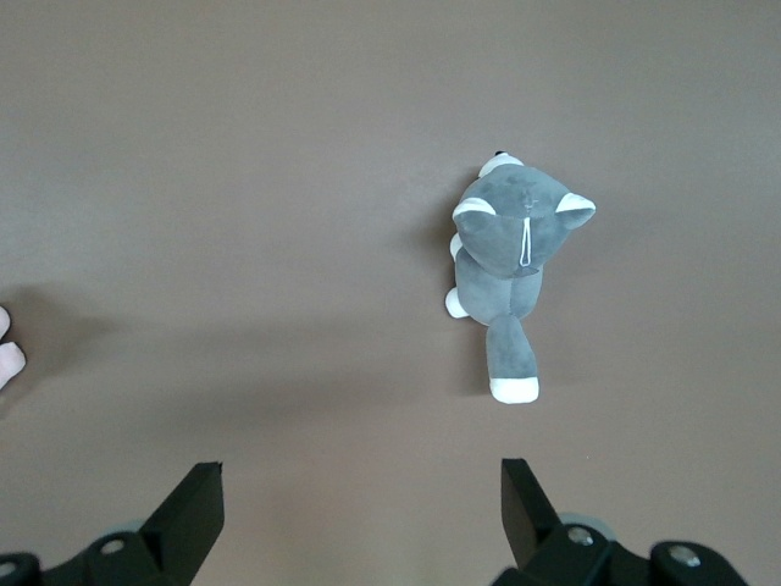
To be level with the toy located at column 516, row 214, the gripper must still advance thirty centimetres.
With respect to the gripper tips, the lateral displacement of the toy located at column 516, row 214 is thirteen centimetres right.
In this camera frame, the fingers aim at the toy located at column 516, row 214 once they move up.
